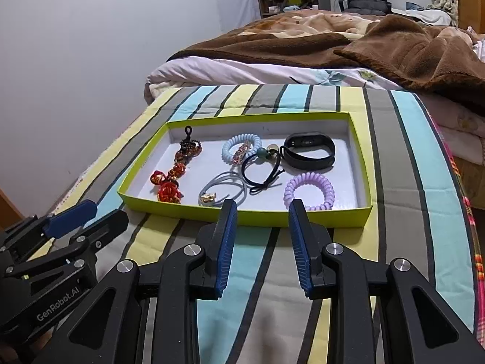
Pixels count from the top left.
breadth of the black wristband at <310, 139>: 6.8 centimeters
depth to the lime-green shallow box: 24.0 centimeters
